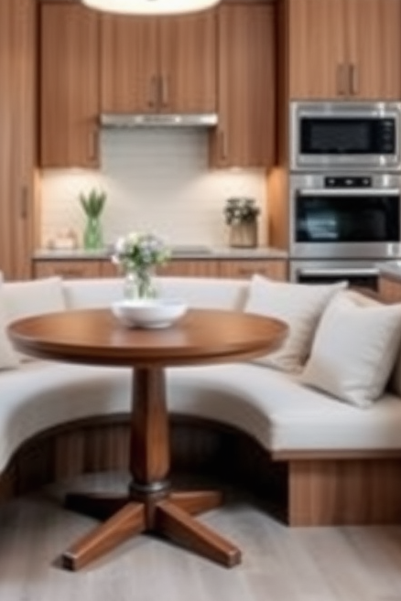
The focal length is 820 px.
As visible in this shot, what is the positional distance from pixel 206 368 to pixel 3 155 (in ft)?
6.11

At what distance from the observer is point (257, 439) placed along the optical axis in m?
3.26

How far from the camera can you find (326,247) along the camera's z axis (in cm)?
492

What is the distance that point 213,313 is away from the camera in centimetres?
341

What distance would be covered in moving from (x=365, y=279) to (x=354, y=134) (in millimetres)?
860

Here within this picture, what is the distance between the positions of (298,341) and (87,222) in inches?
79.6

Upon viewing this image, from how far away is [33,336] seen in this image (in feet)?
9.28

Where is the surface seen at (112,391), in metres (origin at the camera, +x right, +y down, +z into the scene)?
(-0.39, 0.39, 3.62)

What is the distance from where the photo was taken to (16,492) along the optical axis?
3.52 meters

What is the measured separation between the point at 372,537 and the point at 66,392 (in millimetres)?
1294

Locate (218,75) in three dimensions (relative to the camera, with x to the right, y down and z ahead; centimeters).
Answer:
(11, -139, 498)

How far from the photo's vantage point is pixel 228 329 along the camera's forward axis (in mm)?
2969

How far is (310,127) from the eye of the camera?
4.82m

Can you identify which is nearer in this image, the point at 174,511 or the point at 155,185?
the point at 174,511

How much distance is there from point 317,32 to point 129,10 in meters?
2.22

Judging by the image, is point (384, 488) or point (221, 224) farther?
point (221, 224)

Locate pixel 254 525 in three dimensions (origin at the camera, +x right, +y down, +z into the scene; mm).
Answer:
(193, 834, 3234)

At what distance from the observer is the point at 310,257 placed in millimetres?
4910

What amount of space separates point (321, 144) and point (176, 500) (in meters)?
2.45

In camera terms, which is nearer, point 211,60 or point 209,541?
point 209,541

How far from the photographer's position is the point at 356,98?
4835 millimetres
